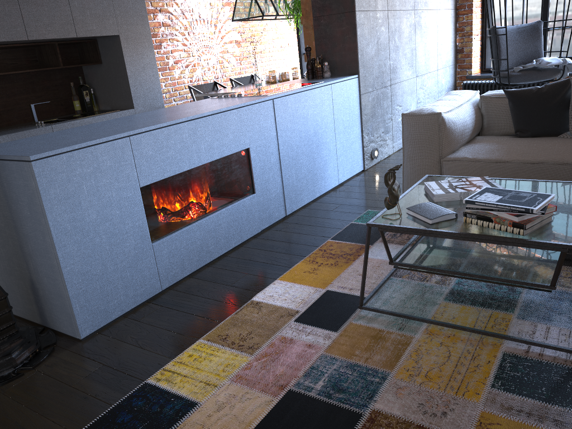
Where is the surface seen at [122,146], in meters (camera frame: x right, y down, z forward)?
(-0.75, -0.33, 2.27)

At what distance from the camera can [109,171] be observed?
2228mm

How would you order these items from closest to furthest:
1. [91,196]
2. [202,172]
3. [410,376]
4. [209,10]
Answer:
[410,376], [91,196], [202,172], [209,10]

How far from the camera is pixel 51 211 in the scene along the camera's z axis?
79.4 inches

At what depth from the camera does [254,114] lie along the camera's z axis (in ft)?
10.1

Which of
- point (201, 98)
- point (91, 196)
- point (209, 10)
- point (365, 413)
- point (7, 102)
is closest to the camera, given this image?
point (365, 413)

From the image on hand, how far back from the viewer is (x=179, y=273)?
2.65 m

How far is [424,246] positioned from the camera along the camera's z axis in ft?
7.51

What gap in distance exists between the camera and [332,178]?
3.99 metres

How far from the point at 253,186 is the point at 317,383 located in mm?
1639

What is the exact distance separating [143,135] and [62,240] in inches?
24.7

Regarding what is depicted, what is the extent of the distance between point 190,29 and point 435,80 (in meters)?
3.25

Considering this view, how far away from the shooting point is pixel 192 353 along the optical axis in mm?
1997

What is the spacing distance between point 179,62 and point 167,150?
4.42 meters

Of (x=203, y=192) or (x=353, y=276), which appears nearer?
(x=353, y=276)

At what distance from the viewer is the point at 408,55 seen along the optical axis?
16.7ft

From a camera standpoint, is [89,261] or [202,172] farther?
[202,172]

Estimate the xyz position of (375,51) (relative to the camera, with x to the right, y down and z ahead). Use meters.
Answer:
(0.80, -1.49, 4.42)

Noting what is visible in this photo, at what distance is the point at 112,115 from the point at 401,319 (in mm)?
3860

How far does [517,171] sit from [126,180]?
7.17 feet

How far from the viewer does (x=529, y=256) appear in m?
2.08

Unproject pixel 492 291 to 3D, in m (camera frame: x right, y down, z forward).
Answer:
(0.92, 0.33, 2.20)

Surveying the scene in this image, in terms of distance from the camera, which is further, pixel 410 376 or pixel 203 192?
pixel 203 192
